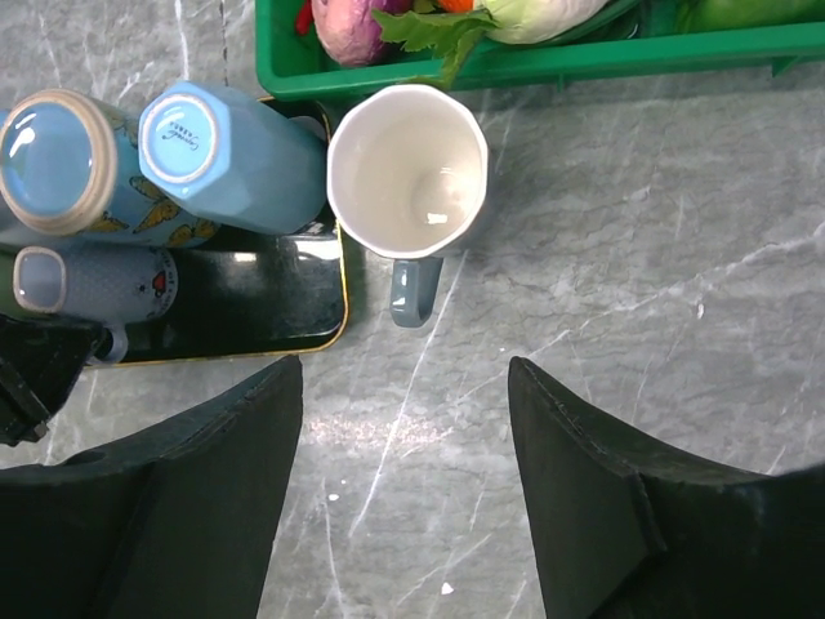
- To approach the mug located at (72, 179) from its side facing toward the gripper, should you come in from the left or right, in the camera's view?
- right
- To push the mug off the nearer of the photo's left and right edges, which side of it do I poke, left or right?
- right
- After turning this image 90 degrees to the right, is the tray located at (255, 293) in the top or bottom half?
- top
